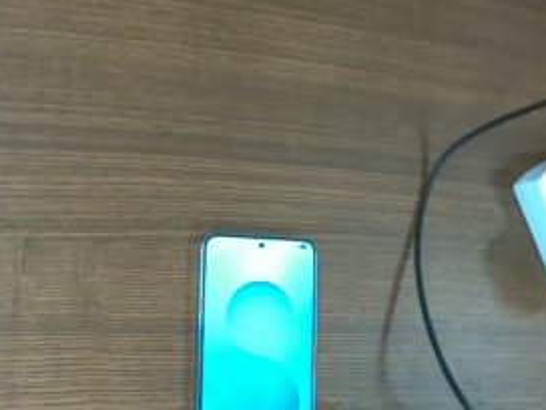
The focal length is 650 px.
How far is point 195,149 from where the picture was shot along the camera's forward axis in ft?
1.25

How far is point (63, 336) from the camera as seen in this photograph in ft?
1.11

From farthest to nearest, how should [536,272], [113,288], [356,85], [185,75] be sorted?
1. [536,272]
2. [356,85]
3. [185,75]
4. [113,288]

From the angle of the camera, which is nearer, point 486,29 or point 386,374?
point 386,374

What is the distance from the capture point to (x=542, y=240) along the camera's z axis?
45.6 cm

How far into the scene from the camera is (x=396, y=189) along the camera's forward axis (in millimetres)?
429

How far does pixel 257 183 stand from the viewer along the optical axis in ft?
1.29

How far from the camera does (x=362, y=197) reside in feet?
1.37

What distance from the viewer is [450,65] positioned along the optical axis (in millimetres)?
458

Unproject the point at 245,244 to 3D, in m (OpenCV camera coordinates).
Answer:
(-0.016, 0.023, 0.376)

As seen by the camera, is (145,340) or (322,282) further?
(322,282)

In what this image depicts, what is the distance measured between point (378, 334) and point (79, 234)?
193mm

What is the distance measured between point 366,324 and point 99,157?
0.625ft

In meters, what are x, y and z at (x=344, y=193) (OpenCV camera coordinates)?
(0.044, -0.006, 0.414)

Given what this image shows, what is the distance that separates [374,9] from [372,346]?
21.9 cm

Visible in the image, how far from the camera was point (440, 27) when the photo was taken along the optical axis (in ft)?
1.51

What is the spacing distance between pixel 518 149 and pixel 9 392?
36.8cm

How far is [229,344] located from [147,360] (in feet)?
0.15

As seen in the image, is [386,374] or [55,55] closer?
[55,55]

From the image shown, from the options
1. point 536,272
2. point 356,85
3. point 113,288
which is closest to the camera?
point 113,288

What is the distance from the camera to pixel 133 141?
1.209 ft

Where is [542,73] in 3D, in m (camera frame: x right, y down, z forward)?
(0.194, -0.094, 0.488)

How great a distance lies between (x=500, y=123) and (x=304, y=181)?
15.9 centimetres
